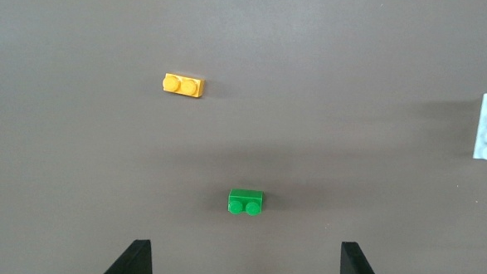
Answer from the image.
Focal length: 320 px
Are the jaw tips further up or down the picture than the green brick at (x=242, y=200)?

down

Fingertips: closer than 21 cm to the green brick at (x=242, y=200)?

no

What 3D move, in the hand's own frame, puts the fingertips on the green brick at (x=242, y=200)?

left: 3.8 cm, down: 11.1 cm, forward: 42.4 cm

